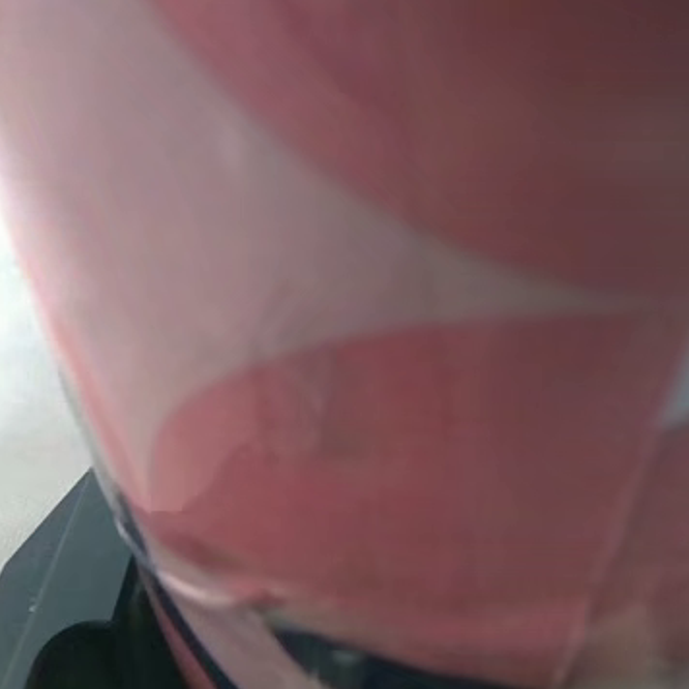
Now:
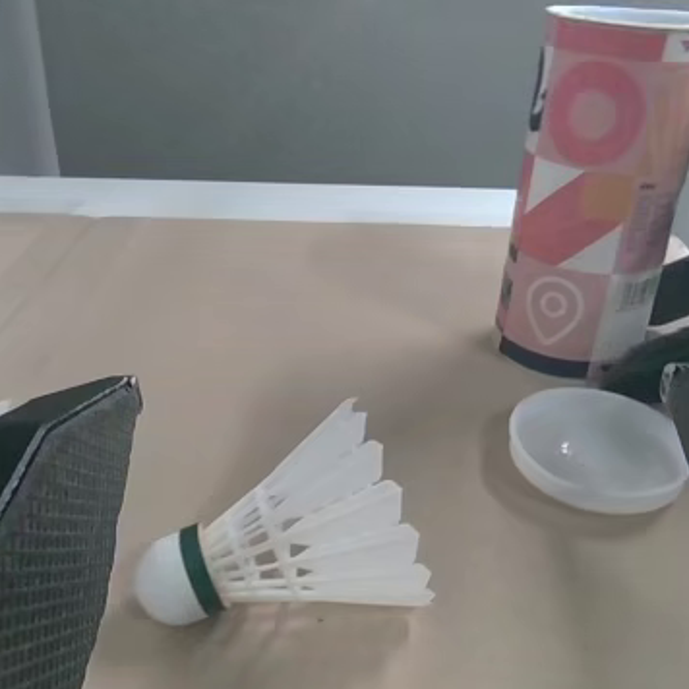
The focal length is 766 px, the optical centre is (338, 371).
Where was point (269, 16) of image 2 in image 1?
out of view
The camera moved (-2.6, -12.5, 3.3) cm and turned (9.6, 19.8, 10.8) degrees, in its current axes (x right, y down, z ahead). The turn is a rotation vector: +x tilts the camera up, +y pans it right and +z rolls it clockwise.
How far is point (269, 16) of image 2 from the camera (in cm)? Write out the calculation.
Same point in image 1: out of view, so can't triangulate
Estimated depth ≈ 85.0 cm
